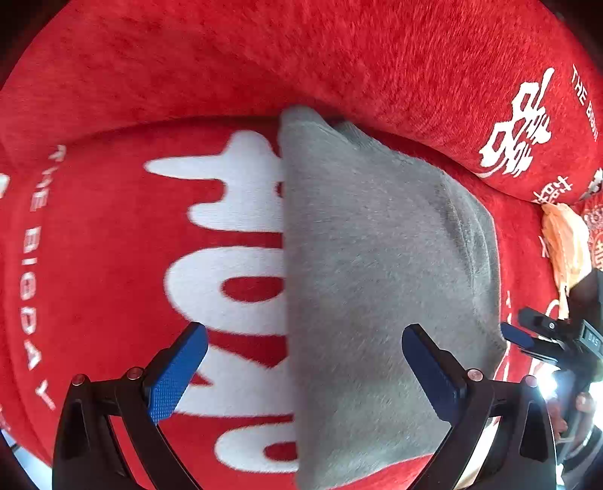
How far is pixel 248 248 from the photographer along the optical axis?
17.7 centimetres

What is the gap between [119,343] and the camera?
14.0 centimetres

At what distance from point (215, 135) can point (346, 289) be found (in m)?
0.18

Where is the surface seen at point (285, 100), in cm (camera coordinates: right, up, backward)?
(-1.6, 14.5, -18.2)

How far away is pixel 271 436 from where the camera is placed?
14.8cm

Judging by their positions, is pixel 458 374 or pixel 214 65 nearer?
pixel 458 374

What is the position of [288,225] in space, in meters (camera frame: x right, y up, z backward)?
(-0.011, 0.023, -0.174)

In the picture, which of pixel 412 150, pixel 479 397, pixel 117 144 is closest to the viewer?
pixel 479 397

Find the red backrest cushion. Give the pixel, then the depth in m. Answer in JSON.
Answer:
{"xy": [302, 57], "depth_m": 0.132}

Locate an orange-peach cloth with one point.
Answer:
[565, 241]

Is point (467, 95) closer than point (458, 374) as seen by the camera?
No

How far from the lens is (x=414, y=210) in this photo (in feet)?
0.67

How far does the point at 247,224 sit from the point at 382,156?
0.526 feet

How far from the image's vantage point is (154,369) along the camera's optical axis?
2.69 inches

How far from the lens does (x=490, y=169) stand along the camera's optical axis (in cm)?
25.1

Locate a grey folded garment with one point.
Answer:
[377,287]

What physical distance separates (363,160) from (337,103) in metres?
0.06

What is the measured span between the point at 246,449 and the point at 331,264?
16.7cm

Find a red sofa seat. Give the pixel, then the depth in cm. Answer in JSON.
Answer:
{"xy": [113, 264], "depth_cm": 15.1}

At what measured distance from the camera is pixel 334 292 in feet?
0.50

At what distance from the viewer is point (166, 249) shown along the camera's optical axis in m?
0.16
